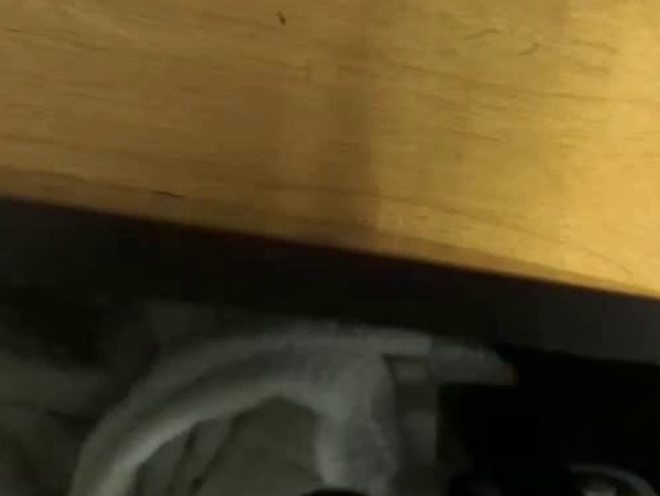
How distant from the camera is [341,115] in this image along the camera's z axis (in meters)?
0.269

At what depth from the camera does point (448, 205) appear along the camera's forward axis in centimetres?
28.5

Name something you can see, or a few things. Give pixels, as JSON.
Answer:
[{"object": "white towel", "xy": [124, 424]}]

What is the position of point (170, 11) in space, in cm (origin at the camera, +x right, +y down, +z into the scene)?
(-4.0, -5.9, 24.8)

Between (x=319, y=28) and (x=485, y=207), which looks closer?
(x=319, y=28)

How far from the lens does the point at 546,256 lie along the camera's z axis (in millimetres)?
300

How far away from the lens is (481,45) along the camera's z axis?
0.927ft

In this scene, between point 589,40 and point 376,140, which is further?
point 589,40

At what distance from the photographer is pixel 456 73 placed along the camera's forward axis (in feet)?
0.921

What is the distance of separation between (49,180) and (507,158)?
13.3cm

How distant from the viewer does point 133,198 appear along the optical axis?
0.819 ft

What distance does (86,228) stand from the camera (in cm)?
11.9

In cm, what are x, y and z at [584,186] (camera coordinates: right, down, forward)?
(7.8, -1.9, 30.2)

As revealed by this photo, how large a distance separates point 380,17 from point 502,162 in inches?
2.24

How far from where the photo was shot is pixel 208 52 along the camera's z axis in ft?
0.830

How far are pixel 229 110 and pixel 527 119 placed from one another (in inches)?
3.61

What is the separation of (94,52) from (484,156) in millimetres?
115
